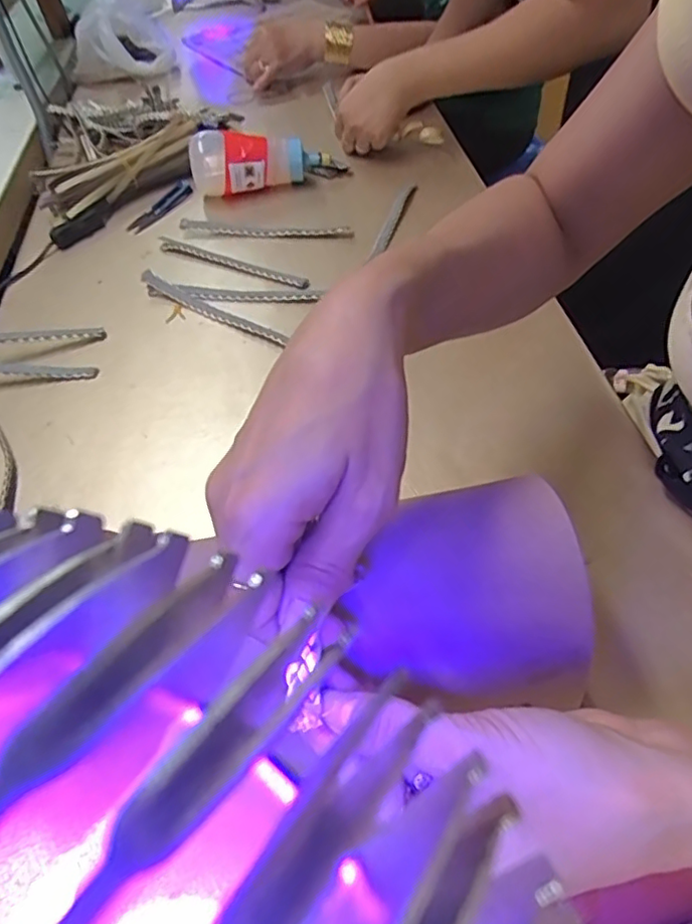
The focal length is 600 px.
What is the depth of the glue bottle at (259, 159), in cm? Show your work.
Opposite edges: (189, 167), (349, 167)
Actual span ~ 18.3 cm
Apparent span = 349 - 189 = 160 px
Distance from the camera = focal length * actual span / apparent span = 600 * 18.3 / 160 = 68.6 cm
